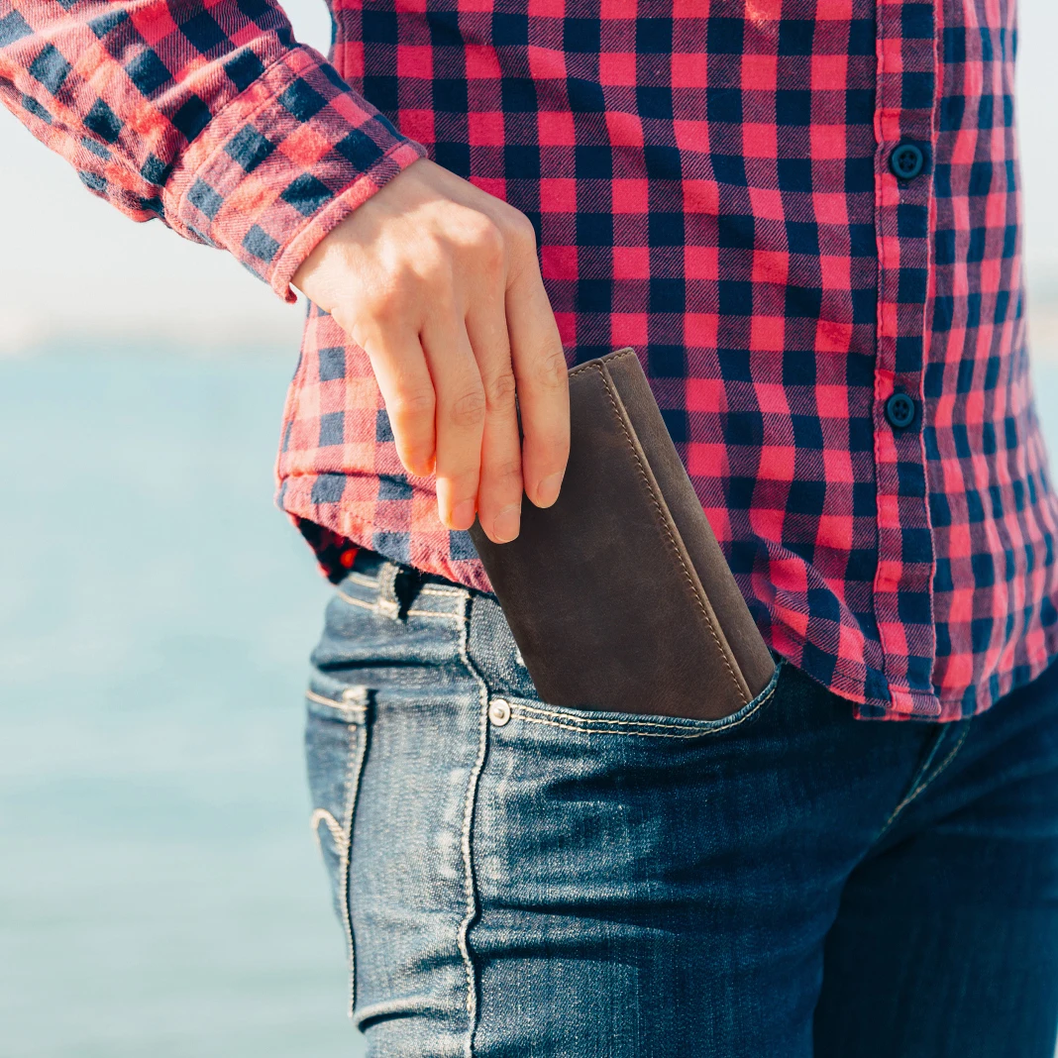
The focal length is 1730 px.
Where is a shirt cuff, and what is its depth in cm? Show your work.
Position in the image: (283, 167)
Endpoints: (188, 237), (367, 102)
Span in the image = √((367 − 188)² + (237 − 102)²) = 224 px
True span ≈ 8.8 cm
Distance = focal length × true span ÷ span in the image = 1730 × 8.8 ÷ 224 = 68.0 cm
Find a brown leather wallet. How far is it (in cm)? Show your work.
Position in the image: (625, 572)
Endpoints: (578, 365), (660, 714)
Span in the image = √((660 − 578)² + (714 − 365)²) = 359 px
True span ≈ 15.2 cm
Distance = focal length × true span ÷ span in the image = 1730 × 15.2 ÷ 359 = 73.2 cm
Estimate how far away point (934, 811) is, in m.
0.859
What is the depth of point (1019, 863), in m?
0.875
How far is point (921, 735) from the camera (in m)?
0.826
